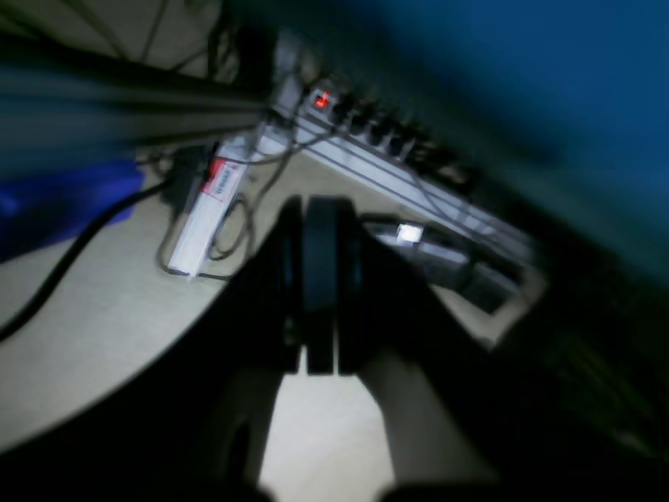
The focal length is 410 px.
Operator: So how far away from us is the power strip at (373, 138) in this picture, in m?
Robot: 0.649 meters
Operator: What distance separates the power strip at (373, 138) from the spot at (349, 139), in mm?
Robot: 39 millimeters
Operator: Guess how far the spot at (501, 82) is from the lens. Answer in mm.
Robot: 118 millimeters
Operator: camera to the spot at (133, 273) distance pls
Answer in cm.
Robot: 93.5 centimeters
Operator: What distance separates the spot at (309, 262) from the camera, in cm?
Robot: 9.2 centimeters
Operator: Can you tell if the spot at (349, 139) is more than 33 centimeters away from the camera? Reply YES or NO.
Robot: YES
